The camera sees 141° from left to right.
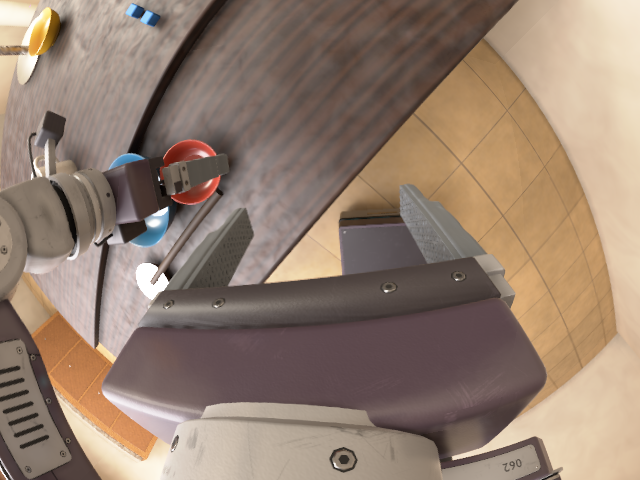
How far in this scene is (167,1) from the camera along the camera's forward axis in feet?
0.765

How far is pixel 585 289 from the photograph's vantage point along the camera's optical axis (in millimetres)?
1272

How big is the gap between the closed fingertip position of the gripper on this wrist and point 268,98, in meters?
0.238

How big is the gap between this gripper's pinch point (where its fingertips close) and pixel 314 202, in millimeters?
198

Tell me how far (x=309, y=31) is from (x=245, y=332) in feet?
1.246

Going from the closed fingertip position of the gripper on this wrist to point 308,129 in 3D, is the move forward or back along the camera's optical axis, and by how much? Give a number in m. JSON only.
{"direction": "forward", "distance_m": 0.153}

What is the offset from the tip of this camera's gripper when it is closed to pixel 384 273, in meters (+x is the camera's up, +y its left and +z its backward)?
(-0.031, -0.016, 0.111)

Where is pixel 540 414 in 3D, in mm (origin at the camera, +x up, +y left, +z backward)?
(-2073, -2619, -1777)

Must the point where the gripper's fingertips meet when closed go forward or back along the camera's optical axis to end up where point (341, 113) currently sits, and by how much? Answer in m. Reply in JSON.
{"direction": "forward", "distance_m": 0.139}

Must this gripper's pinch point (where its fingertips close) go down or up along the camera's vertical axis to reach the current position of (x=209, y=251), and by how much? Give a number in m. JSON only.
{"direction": "down", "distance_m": 0.027}

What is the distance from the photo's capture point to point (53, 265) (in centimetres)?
11.8

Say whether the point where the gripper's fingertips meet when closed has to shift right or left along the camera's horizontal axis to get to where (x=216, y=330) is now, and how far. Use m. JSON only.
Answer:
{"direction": "left", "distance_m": 0.030}

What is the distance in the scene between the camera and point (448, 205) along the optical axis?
3.919 ft

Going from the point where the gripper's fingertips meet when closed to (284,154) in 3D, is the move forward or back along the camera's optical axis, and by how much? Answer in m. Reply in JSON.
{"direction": "forward", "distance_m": 0.170}

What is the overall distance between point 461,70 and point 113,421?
436.7cm

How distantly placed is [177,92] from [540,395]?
12.282ft

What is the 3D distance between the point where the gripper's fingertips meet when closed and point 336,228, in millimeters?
1129

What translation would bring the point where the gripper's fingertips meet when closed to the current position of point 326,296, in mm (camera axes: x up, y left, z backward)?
(-36, 1, 115)

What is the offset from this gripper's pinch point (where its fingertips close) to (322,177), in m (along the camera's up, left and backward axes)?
(0.068, -0.001, -0.178)

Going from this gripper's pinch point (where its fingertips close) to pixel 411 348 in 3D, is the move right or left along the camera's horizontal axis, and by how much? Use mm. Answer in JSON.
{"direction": "right", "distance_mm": 17}
